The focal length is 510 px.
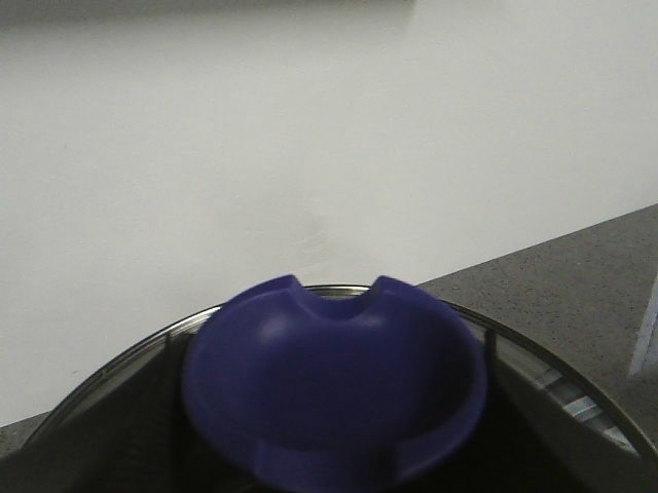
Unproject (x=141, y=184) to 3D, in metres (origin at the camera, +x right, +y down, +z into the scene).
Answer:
(-0.126, -0.028, 0.340)

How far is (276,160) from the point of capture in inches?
14.92

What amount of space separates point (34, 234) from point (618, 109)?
1.794ft

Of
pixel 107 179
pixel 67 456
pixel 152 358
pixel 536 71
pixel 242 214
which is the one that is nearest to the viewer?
pixel 67 456

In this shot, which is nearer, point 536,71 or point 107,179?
point 107,179

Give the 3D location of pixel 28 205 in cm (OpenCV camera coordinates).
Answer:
(-18.5, -1.2, 31.4)

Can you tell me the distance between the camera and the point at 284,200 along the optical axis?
1.298ft

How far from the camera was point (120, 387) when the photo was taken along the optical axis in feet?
0.277

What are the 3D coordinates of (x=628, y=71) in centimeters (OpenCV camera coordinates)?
(30.4, -15.7, 52.0)

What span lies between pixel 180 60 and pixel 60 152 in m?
0.093

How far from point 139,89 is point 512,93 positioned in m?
0.320

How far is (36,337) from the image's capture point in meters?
0.347

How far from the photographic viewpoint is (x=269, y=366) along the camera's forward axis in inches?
4.04

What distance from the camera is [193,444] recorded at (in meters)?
0.100

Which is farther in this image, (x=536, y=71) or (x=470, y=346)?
(x=536, y=71)

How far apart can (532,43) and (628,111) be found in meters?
0.173

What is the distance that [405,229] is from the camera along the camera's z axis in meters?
0.466

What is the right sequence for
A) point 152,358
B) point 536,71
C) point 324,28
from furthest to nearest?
point 536,71 > point 324,28 > point 152,358

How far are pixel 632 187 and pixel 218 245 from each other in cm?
49.4

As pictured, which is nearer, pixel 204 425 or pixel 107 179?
pixel 204 425

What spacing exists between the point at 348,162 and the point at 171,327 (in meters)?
0.234

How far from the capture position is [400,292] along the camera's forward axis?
0.112 meters

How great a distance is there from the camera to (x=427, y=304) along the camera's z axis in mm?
109
